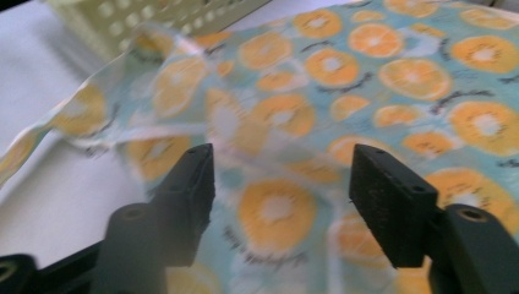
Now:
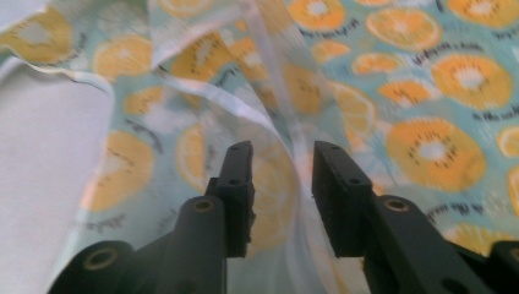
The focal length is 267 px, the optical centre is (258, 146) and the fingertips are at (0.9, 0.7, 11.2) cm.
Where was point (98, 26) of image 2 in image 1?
[130, 96]
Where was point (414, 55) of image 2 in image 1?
[429, 105]
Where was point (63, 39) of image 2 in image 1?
[97, 110]
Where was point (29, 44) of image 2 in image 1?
[69, 118]
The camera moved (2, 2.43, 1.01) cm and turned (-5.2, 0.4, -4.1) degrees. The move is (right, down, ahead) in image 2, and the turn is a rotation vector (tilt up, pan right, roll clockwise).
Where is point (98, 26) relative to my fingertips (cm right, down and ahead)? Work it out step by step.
Same point in image 1: (130, 96)
Lens distortion: small
With the camera's turn undone = (130, 96) rotated by (5.2, -0.4, 4.1) degrees = (130, 61)
Disparity in y = 61 − 26 = 35 px
Pixels from centre = 61 − 146 = -85 px
Depth = (focal length × move down − pixels from centre × move ahead) / disparity = (267 × 2.43 − (-85) × 1.01) / 35 = (648.81 − (-85.85)) / 35 = 734.66 / 35 = 21.0 cm
Right of the camera ≈ -12.8 cm
Down from the camera ≈ -9.6 cm
Offset = (right, down, depth) − fingertips = (-12.8, -9.6, 21.0) − (0.9, 0.7, 11.2) = (-13.7, -10.3, 9.8) cm
If I closed now, would that point be between the fingertips? no
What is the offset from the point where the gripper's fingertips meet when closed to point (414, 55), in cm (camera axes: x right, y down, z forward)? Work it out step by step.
Same point in image 1: (429, 105)
Lens distortion: small
With the camera's turn undone = (429, 105) rotated by (5.2, -0.4, 4.1) degrees = (433, 93)
Disparity in y = 93 − 55 = 38 px
Pixels from centre = 93 − 146 = -53 px
Depth = (focal length × move down − pixels from centre × move ahead) / disparity = (267 × 2.43 − (-53) × 1.01) / 38 = (648.81 − (-53.53)) / 38 = 702.34 / 38 = 18.5 cm
Right of the camera = (x − centre x) × depth / focal length = (414 − 258) × 18.5 / 267 = 10.8 cm
Down from the camera = (y − centre y) × depth / focal length = (55 − 146) × 18.5 / 267 = -6.3 cm
Offset = (right, down, depth) − fingertips = (10.8, -6.3, 18.5) − (0.9, 0.7, 11.2) = (9.9, -7.0, 7.3) cm
If I closed now, would that point be between the fingertips? no
